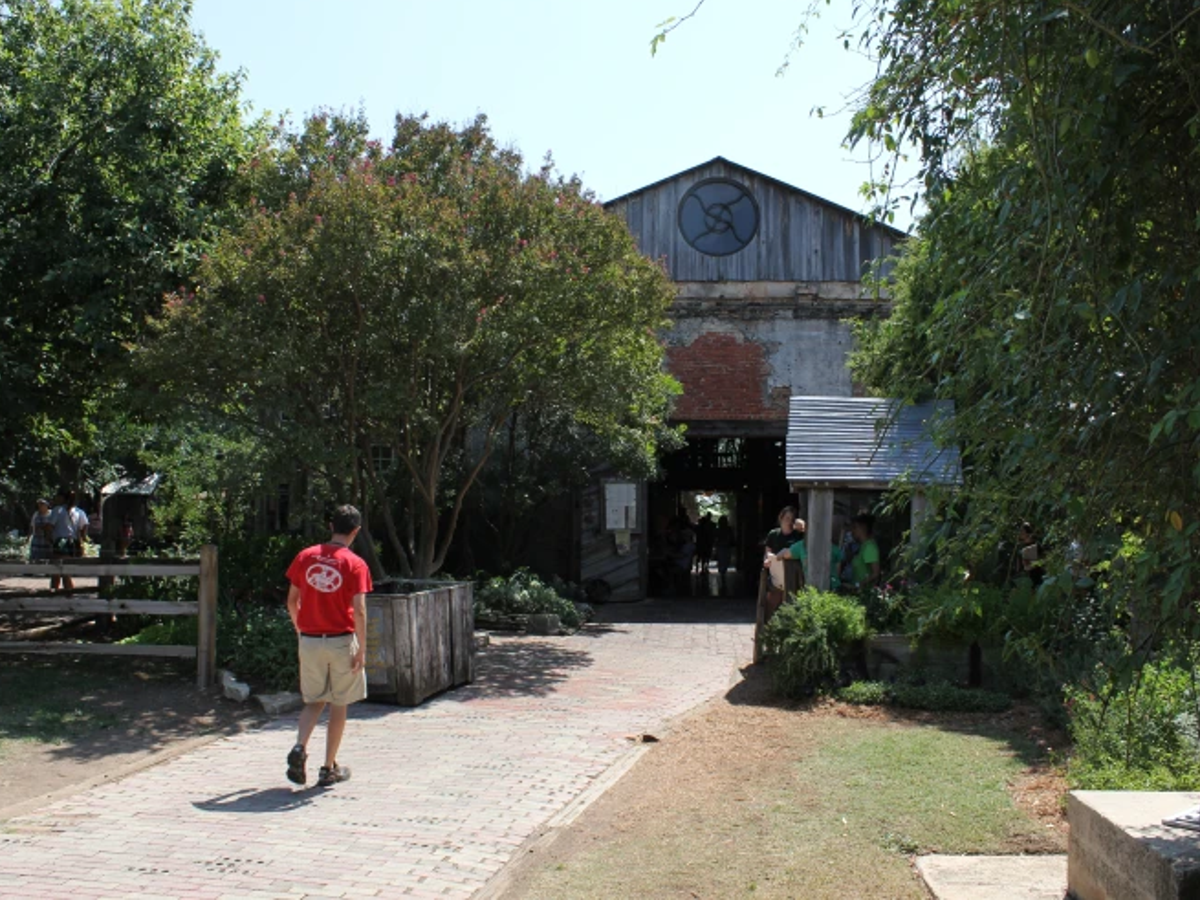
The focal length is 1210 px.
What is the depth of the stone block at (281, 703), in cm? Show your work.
Endpoints: (259, 706), (301, 701)
Physical size ≈ 36.6 cm
Size in the image = √((301 − 259)² + (706 − 701)²) = 42 px
Distance = focal length × physical size / size in the image = 1210 × 36.6 / 42 = 1054.4 cm
